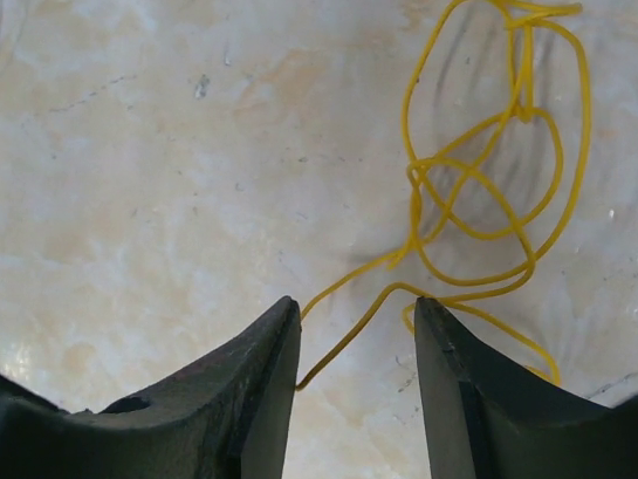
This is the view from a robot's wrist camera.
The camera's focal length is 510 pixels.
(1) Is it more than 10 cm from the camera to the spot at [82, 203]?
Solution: Yep.
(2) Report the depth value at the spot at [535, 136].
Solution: About 14.6 cm.
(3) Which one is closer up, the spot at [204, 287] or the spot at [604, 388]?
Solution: The spot at [604, 388].
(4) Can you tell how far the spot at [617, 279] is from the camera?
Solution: About 14.2 cm.
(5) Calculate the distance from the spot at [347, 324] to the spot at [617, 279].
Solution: About 9.1 cm.
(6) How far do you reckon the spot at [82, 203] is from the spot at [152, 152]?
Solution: About 4.5 cm.
